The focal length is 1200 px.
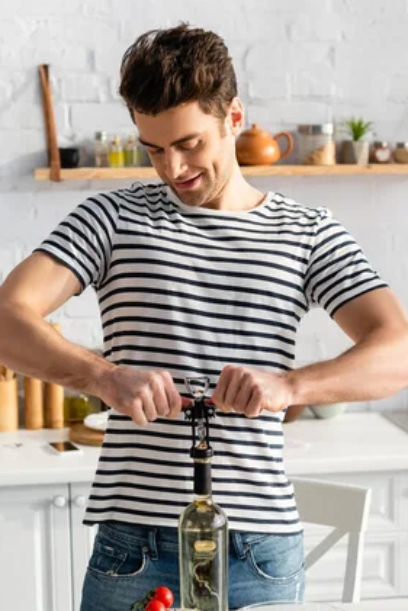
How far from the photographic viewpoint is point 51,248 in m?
2.13

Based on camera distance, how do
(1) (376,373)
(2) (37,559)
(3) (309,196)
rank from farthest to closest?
(3) (309,196), (2) (37,559), (1) (376,373)

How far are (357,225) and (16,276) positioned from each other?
2.06m

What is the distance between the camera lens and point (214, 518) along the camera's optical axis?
5.79 ft

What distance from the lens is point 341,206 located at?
397cm

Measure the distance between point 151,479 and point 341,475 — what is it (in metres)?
1.41

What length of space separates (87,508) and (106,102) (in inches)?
75.4

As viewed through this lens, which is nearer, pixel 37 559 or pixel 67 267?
pixel 67 267

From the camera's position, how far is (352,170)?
3.77 metres

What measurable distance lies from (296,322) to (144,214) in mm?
343

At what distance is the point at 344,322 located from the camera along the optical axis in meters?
2.18

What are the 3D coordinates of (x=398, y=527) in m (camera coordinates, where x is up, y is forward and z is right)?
(-0.63, 3.43, 0.56)

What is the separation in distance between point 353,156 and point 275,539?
1.99 m

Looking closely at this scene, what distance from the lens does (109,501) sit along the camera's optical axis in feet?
6.92

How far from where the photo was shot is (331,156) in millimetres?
3803

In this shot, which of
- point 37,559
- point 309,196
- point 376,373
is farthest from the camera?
point 309,196

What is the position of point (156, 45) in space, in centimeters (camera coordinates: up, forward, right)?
(44, 204, -8)

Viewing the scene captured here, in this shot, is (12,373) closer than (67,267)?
No

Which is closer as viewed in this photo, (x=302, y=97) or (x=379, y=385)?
(x=379, y=385)

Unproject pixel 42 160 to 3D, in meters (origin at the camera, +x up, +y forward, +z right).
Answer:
(0.46, 3.80, -0.51)

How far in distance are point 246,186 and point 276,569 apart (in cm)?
71

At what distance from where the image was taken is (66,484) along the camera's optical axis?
130 inches

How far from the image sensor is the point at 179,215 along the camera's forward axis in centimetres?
220
